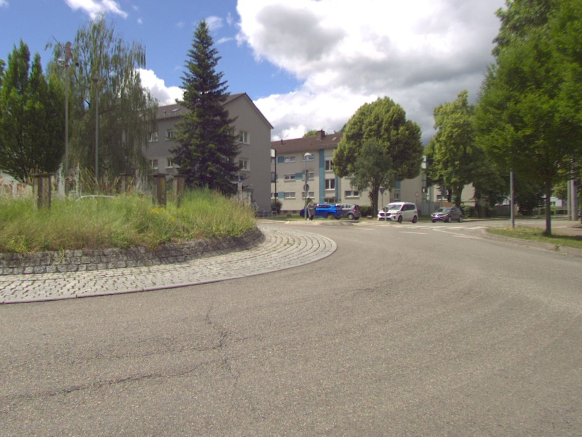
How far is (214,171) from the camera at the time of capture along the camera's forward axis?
149 feet

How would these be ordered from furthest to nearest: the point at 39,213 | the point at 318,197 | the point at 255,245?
the point at 318,197
the point at 255,245
the point at 39,213

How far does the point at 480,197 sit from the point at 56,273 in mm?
84198

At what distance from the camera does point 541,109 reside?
16102 millimetres

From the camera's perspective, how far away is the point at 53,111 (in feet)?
88.2

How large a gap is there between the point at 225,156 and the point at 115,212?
95.3 ft

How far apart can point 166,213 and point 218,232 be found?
53.3 inches

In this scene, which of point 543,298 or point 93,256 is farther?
point 93,256

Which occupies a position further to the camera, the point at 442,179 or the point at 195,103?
the point at 442,179

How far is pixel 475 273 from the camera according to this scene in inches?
402

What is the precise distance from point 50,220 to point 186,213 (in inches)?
160

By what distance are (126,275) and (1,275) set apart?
2.23 meters

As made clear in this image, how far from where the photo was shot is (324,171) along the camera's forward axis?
6937cm

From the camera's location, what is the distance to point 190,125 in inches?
1592

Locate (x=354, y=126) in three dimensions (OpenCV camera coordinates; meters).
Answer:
(7.29, -10.63, 58.78)

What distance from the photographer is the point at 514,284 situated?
904 cm

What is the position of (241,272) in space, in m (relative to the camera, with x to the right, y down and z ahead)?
(-1.00, 1.03, 9.59)

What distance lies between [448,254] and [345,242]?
323cm

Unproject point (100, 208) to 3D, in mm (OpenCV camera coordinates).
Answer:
(-4750, -219, 11596)

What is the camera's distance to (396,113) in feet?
187

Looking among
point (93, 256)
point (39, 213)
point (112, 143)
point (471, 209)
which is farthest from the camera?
point (471, 209)

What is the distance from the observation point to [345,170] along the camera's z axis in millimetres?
60531

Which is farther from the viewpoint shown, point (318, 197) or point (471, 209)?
point (471, 209)
